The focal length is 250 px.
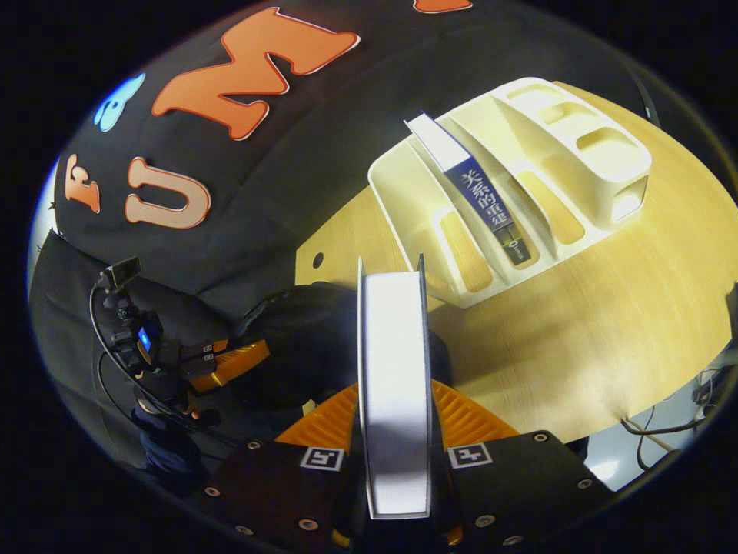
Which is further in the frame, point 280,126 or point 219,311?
point 219,311

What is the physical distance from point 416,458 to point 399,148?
400mm

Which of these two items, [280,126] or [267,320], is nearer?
[267,320]

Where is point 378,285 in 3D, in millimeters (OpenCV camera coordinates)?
(5, 5, 134)

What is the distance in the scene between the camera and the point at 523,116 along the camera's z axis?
0.20m

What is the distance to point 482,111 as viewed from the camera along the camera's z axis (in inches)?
10.04

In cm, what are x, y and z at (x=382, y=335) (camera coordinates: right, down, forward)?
(0.7, 3.3, 12.1)

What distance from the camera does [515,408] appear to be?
0.24 metres

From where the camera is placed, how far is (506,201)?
1.160ft

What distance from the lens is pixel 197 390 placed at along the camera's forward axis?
0.729ft

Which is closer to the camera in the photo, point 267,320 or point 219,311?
point 267,320

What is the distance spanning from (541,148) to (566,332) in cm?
28.4

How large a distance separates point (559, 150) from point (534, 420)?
385 millimetres

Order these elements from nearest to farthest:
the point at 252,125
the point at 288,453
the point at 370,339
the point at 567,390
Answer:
the point at 288,453 → the point at 370,339 → the point at 567,390 → the point at 252,125

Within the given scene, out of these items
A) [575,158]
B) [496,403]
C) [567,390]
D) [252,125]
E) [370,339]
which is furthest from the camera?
[252,125]

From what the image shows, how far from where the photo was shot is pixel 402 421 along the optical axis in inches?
3.81

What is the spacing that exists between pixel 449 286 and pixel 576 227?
0.744 feet

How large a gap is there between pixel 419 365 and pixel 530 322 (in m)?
0.25

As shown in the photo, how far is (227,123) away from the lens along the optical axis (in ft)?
1.15

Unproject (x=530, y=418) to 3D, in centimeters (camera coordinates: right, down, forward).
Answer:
(20.6, 20.8, 22.0)

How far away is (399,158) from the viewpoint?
0.34 metres

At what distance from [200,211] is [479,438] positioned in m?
0.79

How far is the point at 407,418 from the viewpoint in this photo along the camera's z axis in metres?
0.10
